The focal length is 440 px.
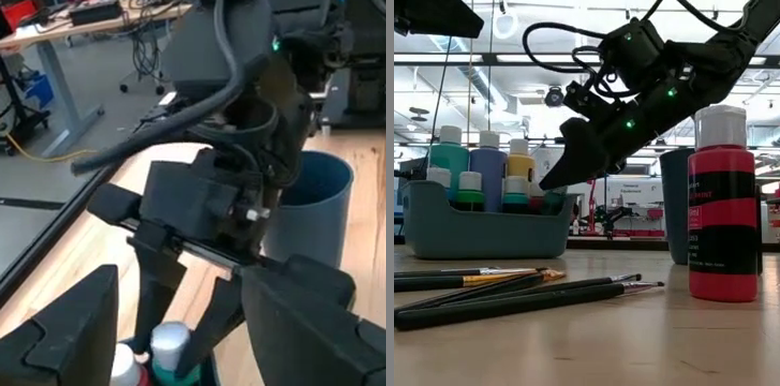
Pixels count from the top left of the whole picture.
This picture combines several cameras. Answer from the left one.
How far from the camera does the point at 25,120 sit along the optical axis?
3.284 m

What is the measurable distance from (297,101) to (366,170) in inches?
13.53

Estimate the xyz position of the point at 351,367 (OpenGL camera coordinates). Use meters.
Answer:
(0.022, -0.024, -0.062)

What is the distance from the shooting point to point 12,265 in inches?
21.44

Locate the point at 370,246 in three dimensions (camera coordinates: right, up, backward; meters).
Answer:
(0.186, -0.058, -0.482)

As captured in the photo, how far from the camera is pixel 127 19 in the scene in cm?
222.5

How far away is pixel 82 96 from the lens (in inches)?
156.24

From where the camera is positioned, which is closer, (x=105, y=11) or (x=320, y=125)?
(x=320, y=125)

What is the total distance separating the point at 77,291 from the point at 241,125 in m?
0.200

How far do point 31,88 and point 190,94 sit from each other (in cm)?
350.9

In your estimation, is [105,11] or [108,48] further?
[108,48]

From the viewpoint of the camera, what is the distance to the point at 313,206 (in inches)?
13.94

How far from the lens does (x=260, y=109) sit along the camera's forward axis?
0.263m

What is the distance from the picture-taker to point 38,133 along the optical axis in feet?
11.227

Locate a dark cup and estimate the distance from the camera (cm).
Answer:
(308, 209), 35.4 cm

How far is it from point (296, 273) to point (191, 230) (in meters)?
0.067

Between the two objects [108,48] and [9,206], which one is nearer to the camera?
[9,206]

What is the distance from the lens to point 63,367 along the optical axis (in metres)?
0.059
